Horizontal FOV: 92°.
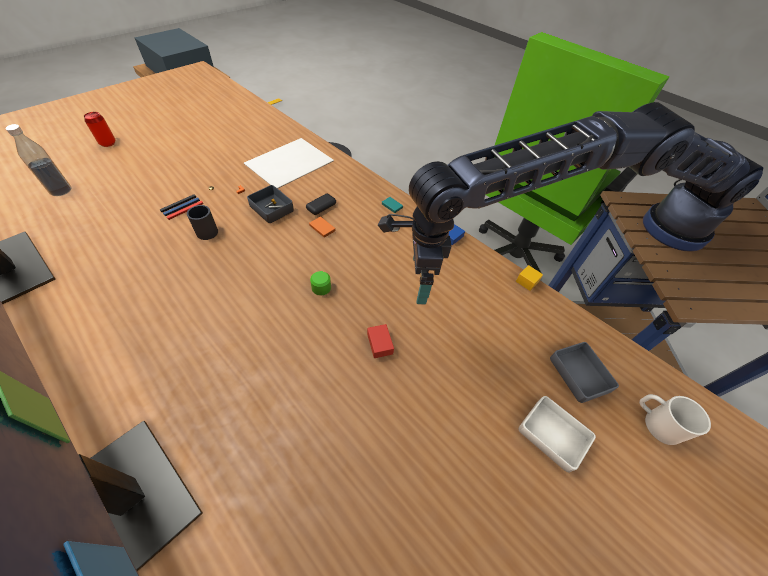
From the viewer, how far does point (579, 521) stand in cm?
79.0

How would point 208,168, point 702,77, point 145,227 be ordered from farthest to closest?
point 702,77, point 208,168, point 145,227

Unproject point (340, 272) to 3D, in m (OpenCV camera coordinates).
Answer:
(-0.138, -0.049, 1.173)

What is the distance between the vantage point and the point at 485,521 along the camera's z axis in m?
0.779

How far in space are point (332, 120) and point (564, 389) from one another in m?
2.924

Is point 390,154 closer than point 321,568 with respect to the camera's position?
No

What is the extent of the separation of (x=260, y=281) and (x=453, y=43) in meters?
4.558

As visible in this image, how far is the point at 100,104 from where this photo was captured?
66.96 inches

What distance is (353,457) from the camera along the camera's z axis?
0.840 m

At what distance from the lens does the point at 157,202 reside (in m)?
1.320

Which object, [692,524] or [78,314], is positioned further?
[78,314]

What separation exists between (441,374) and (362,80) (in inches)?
139.89

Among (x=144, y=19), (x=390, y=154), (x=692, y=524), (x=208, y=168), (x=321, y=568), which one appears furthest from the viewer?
(x=144, y=19)

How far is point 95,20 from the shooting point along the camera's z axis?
12.426ft

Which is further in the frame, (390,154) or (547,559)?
(390,154)

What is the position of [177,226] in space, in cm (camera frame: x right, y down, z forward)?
(-70.2, -20.9, 125.3)

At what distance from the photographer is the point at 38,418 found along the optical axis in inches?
21.71

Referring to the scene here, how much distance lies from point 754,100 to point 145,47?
5.265 meters

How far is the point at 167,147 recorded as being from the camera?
60.13 inches

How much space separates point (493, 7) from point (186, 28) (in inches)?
147.18

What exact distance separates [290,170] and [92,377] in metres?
0.955

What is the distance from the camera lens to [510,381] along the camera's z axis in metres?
0.979

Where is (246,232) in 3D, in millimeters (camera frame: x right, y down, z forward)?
(-468, -189, 1256)
